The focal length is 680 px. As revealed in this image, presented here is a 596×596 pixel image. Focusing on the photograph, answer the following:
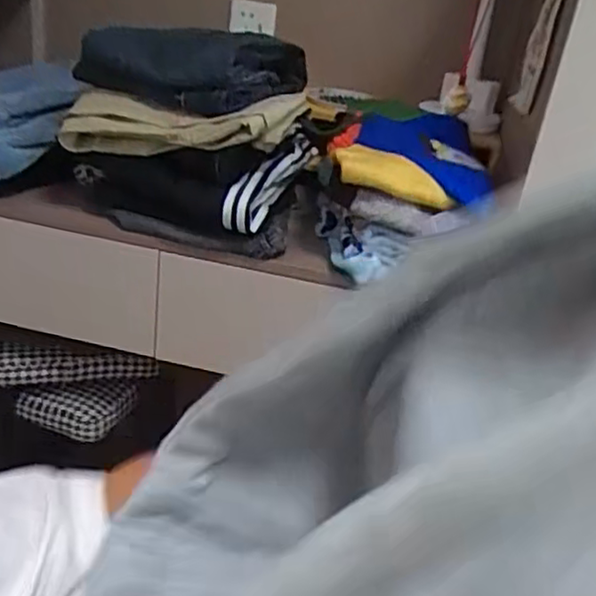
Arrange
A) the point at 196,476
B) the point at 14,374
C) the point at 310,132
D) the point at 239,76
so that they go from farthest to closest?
1. the point at 14,374
2. the point at 310,132
3. the point at 239,76
4. the point at 196,476

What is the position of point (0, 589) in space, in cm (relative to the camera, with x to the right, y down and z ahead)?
(-11.9, 11.6, 27.4)

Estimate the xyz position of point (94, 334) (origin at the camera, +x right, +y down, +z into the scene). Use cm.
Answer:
(-30.1, 5.3, 101.3)

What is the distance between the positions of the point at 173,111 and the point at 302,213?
12.60 inches

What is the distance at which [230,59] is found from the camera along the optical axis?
900mm

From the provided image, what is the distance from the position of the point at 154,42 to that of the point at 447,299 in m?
0.813

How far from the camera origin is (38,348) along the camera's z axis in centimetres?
114.7

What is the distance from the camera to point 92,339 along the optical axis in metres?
1.021

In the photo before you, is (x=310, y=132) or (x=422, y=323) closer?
(x=422, y=323)

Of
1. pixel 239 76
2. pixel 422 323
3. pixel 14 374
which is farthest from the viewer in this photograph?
pixel 14 374

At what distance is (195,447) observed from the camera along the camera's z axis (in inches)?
9.78

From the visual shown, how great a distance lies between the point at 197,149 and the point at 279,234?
0.153 m

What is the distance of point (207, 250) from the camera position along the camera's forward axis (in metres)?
0.944

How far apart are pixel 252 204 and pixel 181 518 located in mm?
686

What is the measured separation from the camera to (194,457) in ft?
0.825

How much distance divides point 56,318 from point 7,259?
0.109 meters

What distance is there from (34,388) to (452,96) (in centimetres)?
84.2

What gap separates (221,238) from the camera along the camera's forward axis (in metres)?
0.927

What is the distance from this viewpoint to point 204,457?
0.828ft

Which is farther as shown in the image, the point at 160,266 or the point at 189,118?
the point at 160,266

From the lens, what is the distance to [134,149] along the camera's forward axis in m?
0.895

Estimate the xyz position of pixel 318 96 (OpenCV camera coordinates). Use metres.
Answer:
(0.039, -0.376, 1.271)

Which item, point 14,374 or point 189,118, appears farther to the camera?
point 14,374
